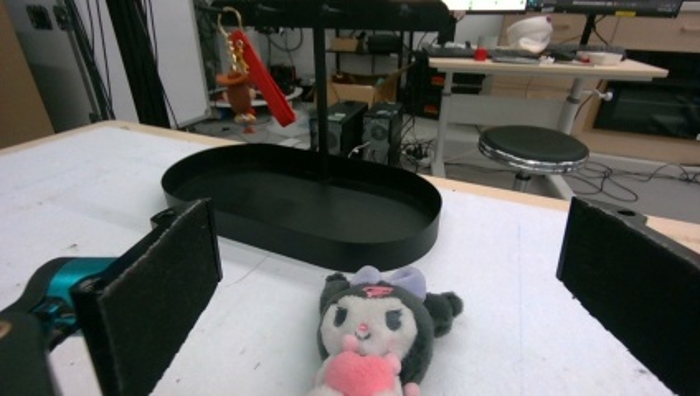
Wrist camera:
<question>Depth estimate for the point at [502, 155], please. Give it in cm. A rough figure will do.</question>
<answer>Close to 106 cm.</answer>
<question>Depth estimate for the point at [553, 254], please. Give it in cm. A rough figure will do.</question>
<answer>Close to 31 cm.</answer>
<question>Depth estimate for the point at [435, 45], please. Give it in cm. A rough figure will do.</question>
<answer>Close to 159 cm.</answer>
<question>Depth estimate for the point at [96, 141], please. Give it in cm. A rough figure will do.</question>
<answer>Close to 55 cm.</answer>
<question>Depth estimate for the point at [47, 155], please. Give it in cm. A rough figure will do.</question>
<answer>Close to 50 cm.</answer>
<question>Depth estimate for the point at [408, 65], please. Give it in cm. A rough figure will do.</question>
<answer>Close to 275 cm.</answer>
